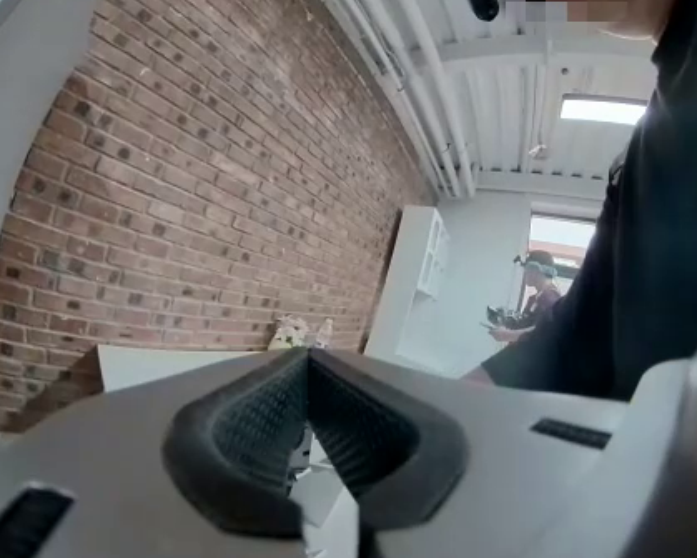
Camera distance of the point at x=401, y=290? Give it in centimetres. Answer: 219 centimetres from the camera.
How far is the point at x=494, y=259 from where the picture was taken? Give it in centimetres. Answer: The depth is 333 centimetres.
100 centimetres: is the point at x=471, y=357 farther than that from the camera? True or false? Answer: True.
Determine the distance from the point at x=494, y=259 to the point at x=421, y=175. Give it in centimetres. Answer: Looks like 160 centimetres.
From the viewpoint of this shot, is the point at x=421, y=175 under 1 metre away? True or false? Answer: False.
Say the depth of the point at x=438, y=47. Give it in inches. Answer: The point at x=438, y=47 sits about 57 inches away.
